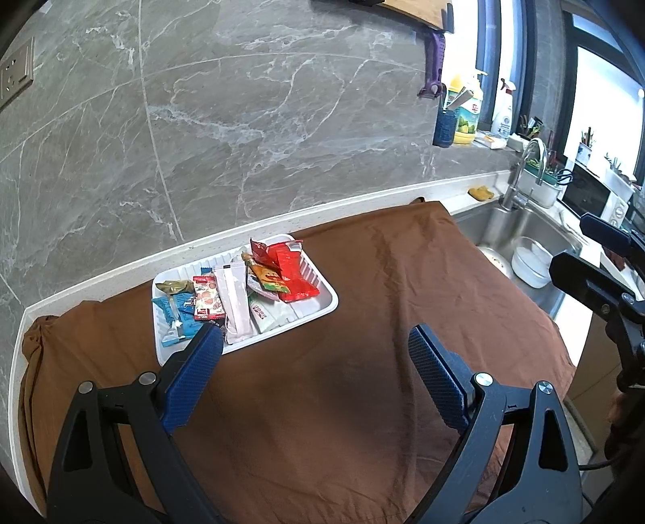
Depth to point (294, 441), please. 10.9 inches
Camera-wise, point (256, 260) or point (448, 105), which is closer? point (256, 260)
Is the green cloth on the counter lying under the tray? The cloth under the tray is brown, not green.
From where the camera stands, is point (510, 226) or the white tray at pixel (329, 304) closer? the white tray at pixel (329, 304)
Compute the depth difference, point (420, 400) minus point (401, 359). -2.1 inches
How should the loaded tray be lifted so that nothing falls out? Grip opposite edges and keep it level.
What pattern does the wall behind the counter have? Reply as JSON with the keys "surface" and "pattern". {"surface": "wall", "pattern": "marble-like veins"}
